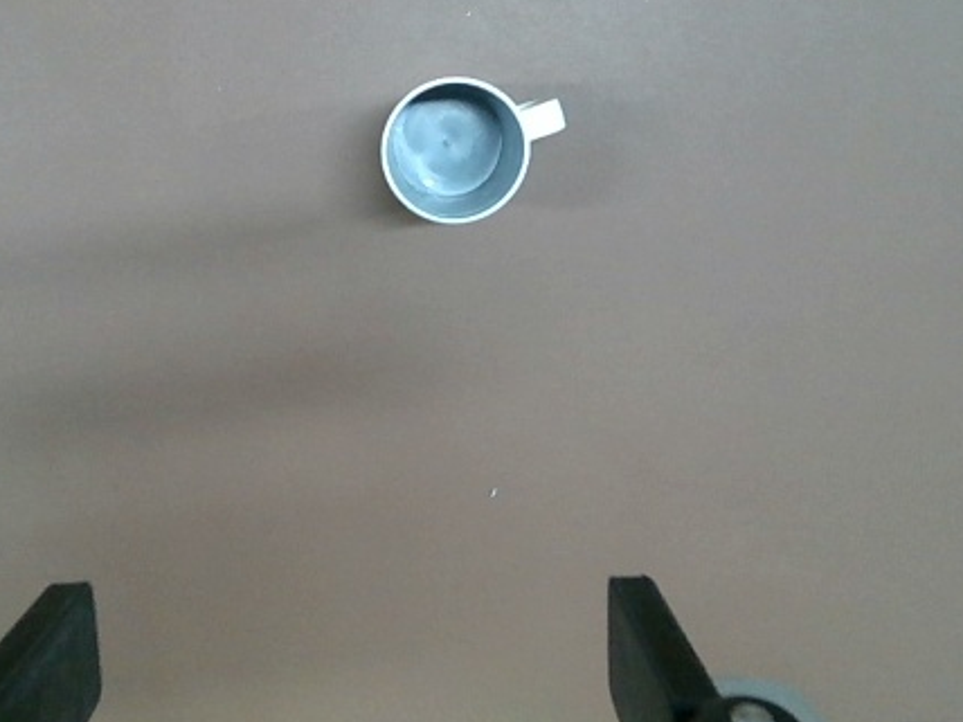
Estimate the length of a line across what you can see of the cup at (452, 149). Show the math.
True size ≈ 9.9 cm
Edge pixels: (383, 132), (527, 169)
Size in the image = sqrt((527 - 383)^2 + (169 - 132)^2) = 149 px
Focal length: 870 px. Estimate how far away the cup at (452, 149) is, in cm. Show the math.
Depth = focal length * true size / size in the image = 870 * 9.9 / 149 = 57.8 cm
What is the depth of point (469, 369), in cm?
61.6
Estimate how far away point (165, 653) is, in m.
0.665
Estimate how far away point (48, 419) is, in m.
0.625
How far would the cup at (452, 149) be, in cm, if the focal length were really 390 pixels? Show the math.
Depth = focal length * true size / size in the image = 390 * 9.9 / 149 = 25.9 cm
